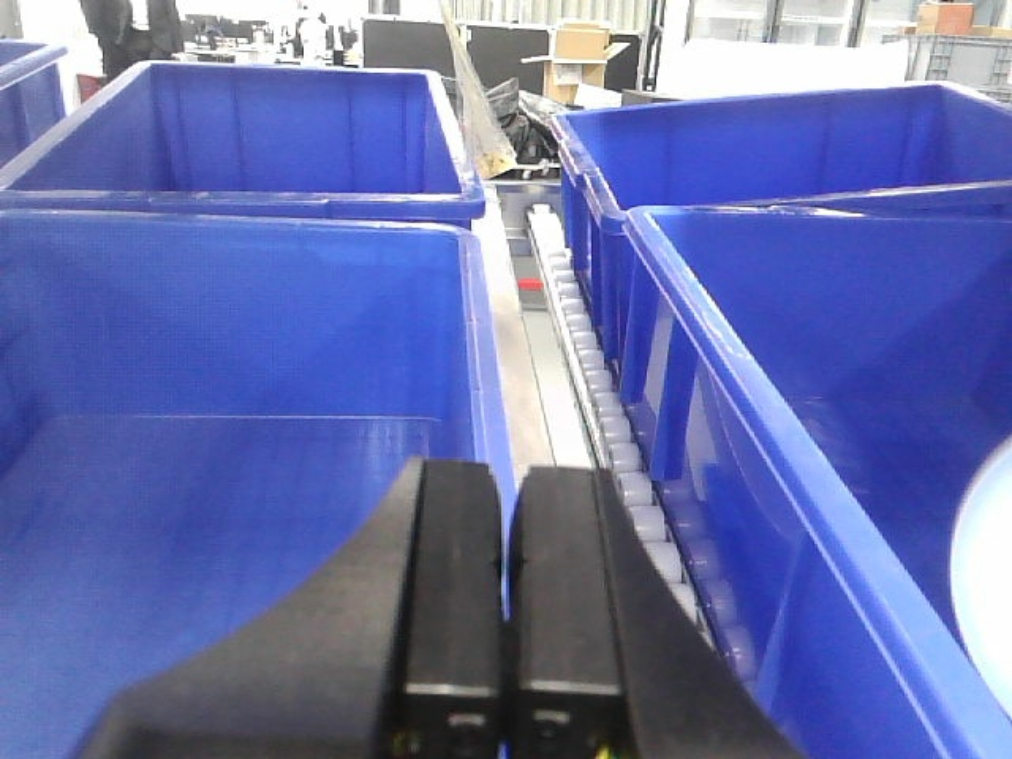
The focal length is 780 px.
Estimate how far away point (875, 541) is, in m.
0.279
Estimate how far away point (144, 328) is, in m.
0.538
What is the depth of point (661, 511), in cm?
54.4
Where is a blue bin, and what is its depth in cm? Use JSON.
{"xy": [181, 138], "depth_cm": 93.7}
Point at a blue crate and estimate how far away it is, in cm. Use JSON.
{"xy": [816, 378], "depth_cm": 65.6}
